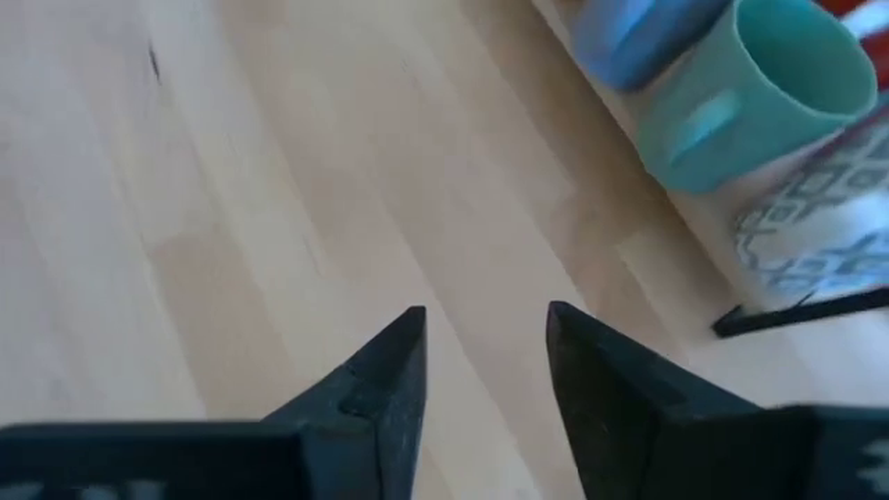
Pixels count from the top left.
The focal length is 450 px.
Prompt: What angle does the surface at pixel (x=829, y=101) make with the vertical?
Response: 16°.

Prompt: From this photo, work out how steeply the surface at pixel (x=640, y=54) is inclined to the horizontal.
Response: 87°.

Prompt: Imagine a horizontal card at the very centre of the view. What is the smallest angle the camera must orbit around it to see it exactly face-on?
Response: 25°.

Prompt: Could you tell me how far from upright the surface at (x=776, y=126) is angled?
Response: 2°.

